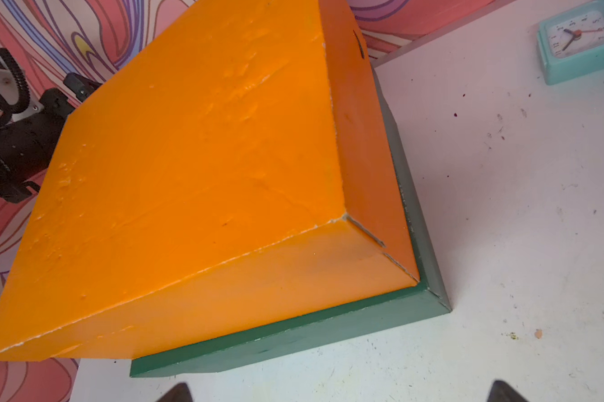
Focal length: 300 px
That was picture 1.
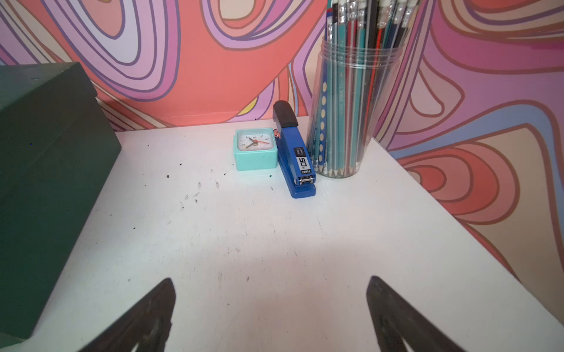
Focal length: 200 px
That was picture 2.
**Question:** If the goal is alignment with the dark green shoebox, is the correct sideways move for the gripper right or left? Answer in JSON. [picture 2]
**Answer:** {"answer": "left"}

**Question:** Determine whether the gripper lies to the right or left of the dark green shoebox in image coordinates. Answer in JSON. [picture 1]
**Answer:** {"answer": "left"}

